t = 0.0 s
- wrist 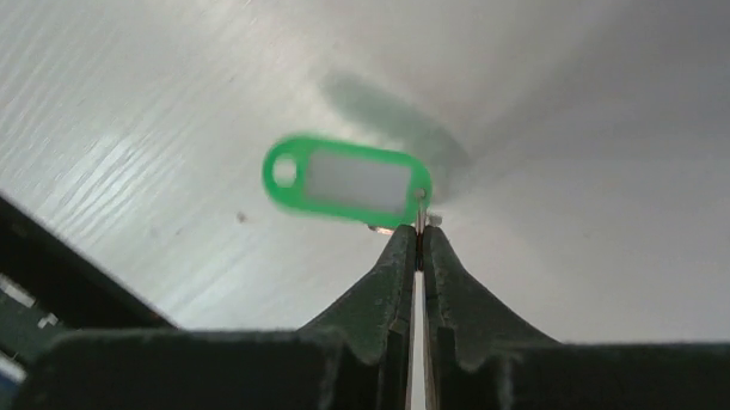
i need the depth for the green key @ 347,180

15.7 cm

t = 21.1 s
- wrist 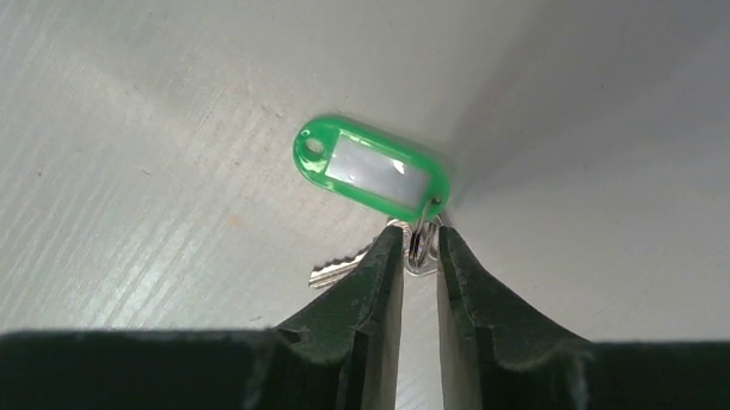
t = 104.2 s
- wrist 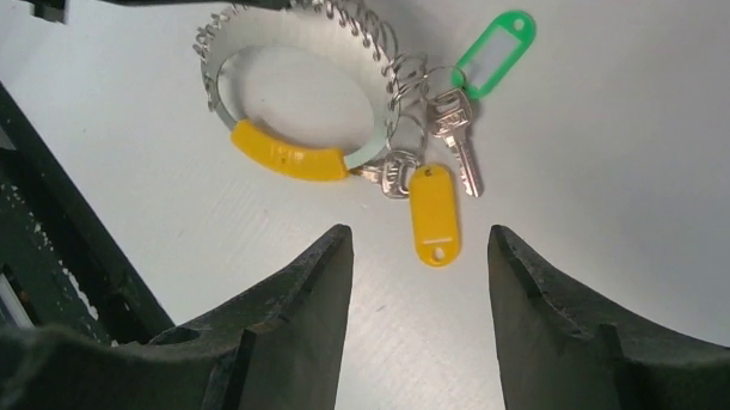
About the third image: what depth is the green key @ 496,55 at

24.5 cm

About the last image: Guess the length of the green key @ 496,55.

4.6 cm

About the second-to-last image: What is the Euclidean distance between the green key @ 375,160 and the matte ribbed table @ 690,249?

10.7 cm

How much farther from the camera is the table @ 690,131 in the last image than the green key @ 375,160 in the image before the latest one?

5.4 cm

